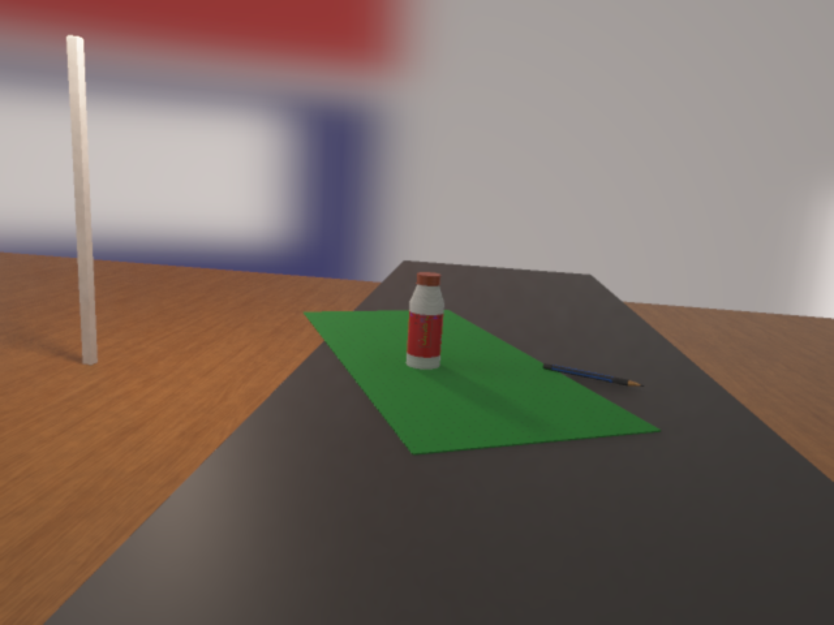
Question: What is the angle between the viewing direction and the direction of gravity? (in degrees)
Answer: 78 deg

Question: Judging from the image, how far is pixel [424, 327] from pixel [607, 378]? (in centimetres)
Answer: 23.9 cm

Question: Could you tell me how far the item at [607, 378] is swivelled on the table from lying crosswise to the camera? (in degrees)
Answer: 29 deg

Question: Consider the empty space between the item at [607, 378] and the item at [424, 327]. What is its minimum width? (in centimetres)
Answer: 13.6 cm

